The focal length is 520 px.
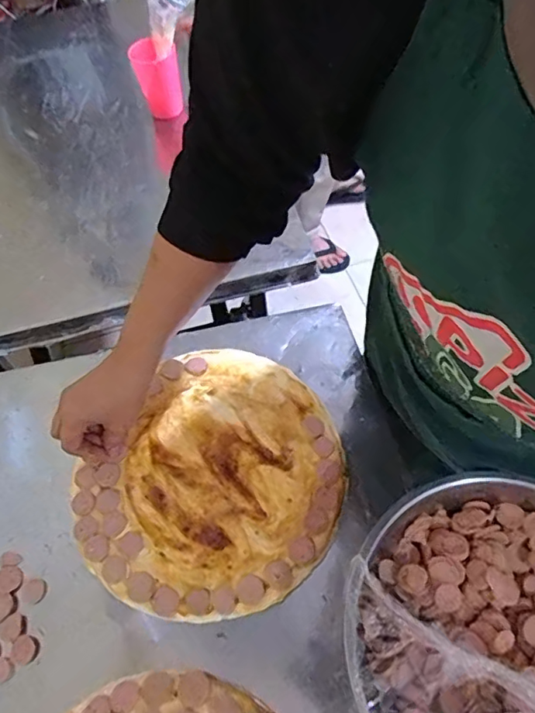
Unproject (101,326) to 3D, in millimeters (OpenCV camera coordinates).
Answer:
(-228, -41, 719)

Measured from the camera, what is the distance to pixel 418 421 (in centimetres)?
52.0

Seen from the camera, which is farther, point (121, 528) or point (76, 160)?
point (76, 160)

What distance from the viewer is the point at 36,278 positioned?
2.417 ft

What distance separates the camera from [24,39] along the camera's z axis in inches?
47.30

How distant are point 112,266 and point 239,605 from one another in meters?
0.49

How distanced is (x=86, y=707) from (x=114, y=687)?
0.03 m

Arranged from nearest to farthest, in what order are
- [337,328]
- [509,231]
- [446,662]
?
[509,231] < [446,662] < [337,328]

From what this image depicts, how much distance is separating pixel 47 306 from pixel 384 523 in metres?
0.52

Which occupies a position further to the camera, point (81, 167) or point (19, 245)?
point (81, 167)

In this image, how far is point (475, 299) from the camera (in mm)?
220

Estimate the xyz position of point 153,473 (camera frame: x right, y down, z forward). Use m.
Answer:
(-0.120, 0.123, 0.551)

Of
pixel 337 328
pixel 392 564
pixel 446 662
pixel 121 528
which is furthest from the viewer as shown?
pixel 337 328

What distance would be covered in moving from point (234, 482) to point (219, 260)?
23.1cm

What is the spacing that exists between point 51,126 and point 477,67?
0.96 m

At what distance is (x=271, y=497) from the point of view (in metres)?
0.53

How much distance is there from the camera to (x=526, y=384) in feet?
0.75

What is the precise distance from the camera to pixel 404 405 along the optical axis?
548 millimetres

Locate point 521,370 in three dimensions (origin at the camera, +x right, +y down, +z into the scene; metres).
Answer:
(0.109, 0.006, 0.225)

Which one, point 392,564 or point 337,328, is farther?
point 337,328

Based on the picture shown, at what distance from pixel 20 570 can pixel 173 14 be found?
33.68 inches

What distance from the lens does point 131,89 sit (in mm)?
1027

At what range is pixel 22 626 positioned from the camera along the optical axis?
1.627 feet
